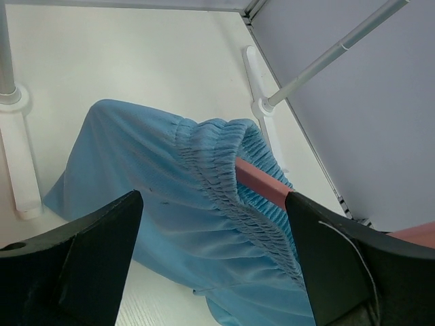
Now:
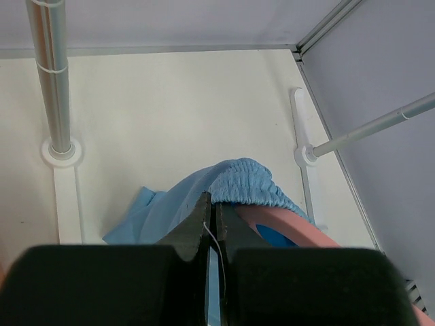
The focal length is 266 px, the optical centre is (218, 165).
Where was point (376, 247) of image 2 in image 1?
[335, 193]
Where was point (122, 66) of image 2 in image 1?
[66, 17]
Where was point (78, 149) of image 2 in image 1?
[25, 95]
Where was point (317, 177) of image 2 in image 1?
[275, 129]
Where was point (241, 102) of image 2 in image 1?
[195, 59]
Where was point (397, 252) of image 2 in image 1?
[352, 195]
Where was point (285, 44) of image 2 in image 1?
[233, 8]
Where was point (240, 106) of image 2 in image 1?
[195, 62]
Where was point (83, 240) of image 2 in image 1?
[40, 188]
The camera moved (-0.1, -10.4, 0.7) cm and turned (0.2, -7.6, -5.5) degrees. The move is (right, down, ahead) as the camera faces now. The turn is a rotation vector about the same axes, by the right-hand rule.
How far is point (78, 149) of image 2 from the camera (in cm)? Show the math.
In image 1: (25, 95)
Lens distortion: small
Corrected for the turn = (25, 95) rotated by (-0.2, 7.6, 5.5) degrees = (81, 86)
Shift in y = 86 − 149 = -63 px
Pixels from centre = 86 − 165 = -79 px
Depth = (focal length × move down − pixels from centre × move ahead) / shift = (266 × (-10.4) − (-79) × 0.7) / (-63) = (-2766.4 − (-55.3)) / (-63) = -2711.1 / (-63) = 43.0 cm
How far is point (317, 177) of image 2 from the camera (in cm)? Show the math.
In image 1: (275, 129)
Lens distortion: small
Corrected for the turn = (275, 129) rotated by (-0.2, 7.6, 5.5) degrees = (316, 136)
Shift in y = 136 − 177 = -41 px
Pixels from centre = 136 − 165 = -29 px
Depth = (focal length × move down − pixels from centre × move ahead) / shift = (266 × (-10.4) − (-29) × 0.7) / (-41) = (-2766.4 − (-20.3)) / (-41) = -2746.1 / (-41) = 67.0 cm
